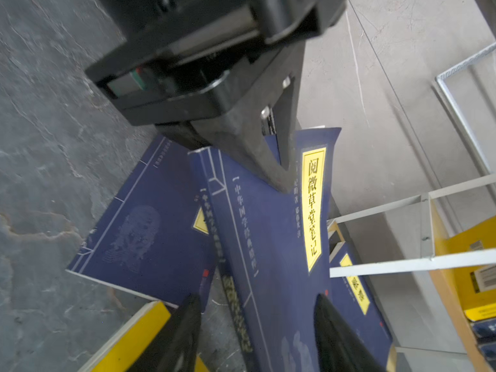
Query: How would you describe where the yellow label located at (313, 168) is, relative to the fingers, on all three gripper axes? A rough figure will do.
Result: 4 centimeters to the right; 2 centimeters up; 8 centimeters forward
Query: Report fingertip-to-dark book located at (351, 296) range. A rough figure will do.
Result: 33 centimeters
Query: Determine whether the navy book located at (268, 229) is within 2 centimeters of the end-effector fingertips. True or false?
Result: false
